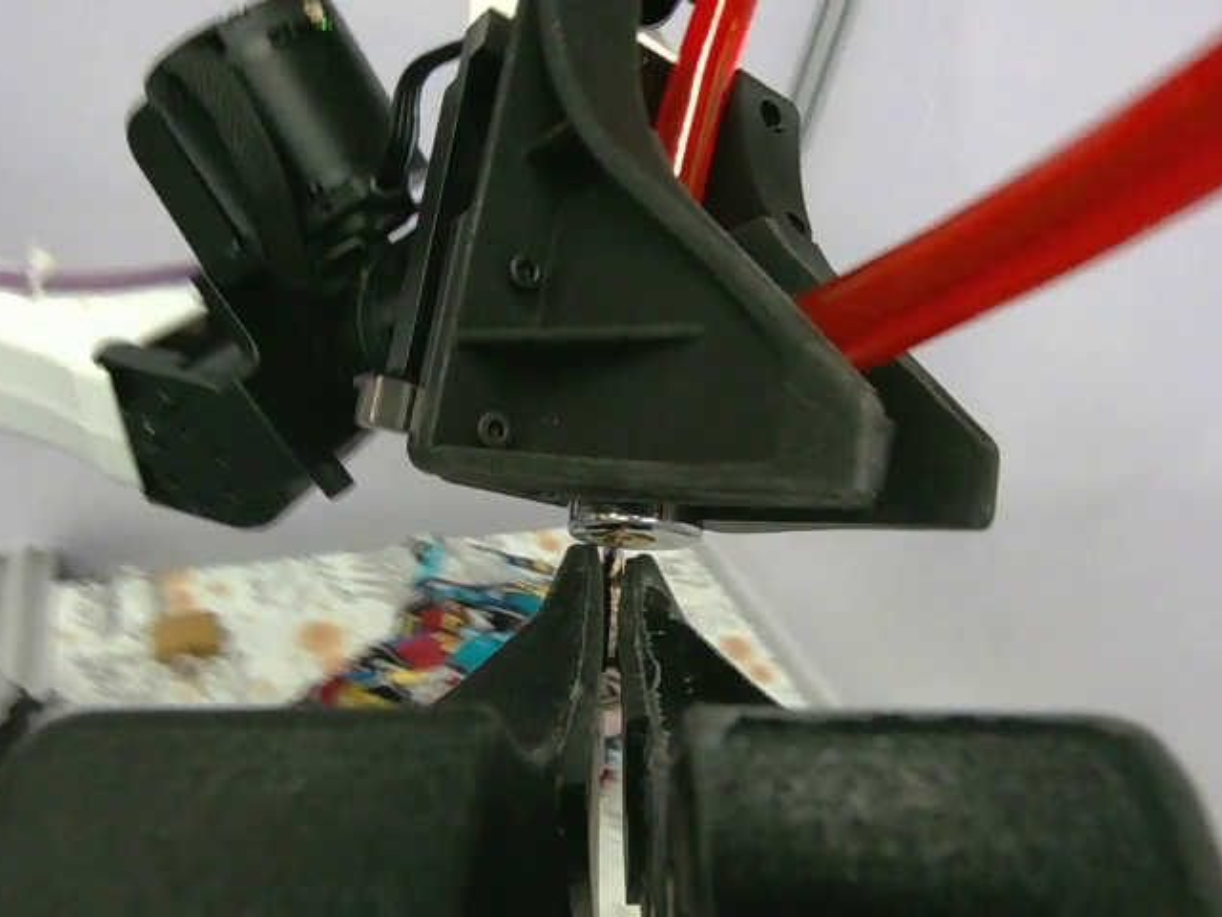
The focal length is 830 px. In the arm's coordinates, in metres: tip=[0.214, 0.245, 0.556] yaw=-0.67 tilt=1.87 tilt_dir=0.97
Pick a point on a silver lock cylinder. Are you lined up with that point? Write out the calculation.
Silver lock cylinder: pixel (629, 522)
Going straight down, the gripper lands at: (616, 569)
Gap right in the image ≈ -0.001 m
Gap up in the image ≈ -0.007 m (measured in the arm's xy plane; from this camera angle, the point appears above the landing spot)
Image right, in the arm's axes = (cos(yaw), sin(yaw)) = (cos(-0.67), sin(-0.67)) = (0.784, -0.621)
Image up, in the arm's axes = (-sin(yaw), cos(yaw)) = (0.621, 0.784)
Move = gap right × image right + gap up × image up = -0.001 × (0.784, -0.621) + (-0.007) × (0.621, 0.784) = (-0.005, -0.005) m
New position = tip + move = (0.214, 0.245) + (-0.005, -0.005) = (0.209, 0.240) m
Distance to move = √((-0.005)² + (-0.005)²) = 0.007 m
Lined up (within 0.02 m)? 0.007 < 0.02, so yes
